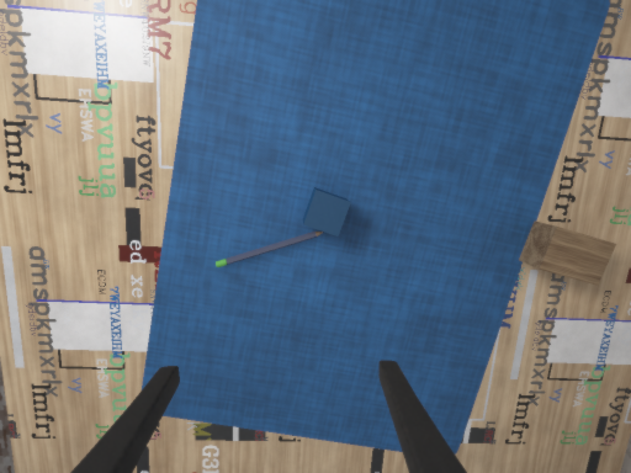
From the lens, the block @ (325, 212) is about 37.9cm away.
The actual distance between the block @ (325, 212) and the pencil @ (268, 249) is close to 8.6cm.
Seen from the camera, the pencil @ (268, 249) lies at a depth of 41.7cm.
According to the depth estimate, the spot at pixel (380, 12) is 37.9cm from the camera.
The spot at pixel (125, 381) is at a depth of 45.0cm.
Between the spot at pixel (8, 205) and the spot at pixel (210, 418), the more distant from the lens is the spot at pixel (210, 418).
